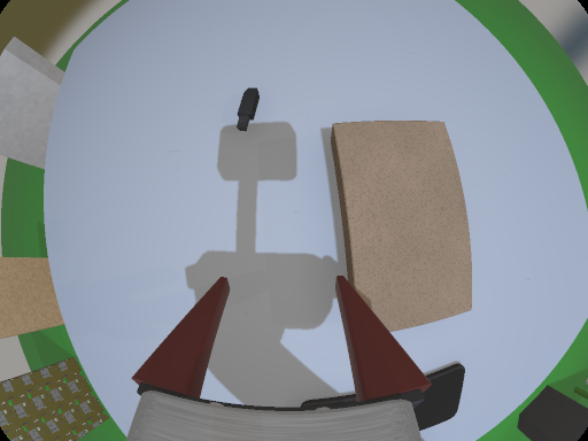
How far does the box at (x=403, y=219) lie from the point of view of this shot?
approximately 12.8 centimeters
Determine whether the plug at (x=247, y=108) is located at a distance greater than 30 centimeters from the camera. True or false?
false
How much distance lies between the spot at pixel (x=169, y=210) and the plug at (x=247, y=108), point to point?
approximately 11.2 centimeters
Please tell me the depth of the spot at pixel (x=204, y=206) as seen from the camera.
approximately 17.4 centimeters
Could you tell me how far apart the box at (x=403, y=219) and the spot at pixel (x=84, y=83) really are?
approximately 55.2 centimeters
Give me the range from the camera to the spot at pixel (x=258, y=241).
approximately 16.7 centimeters
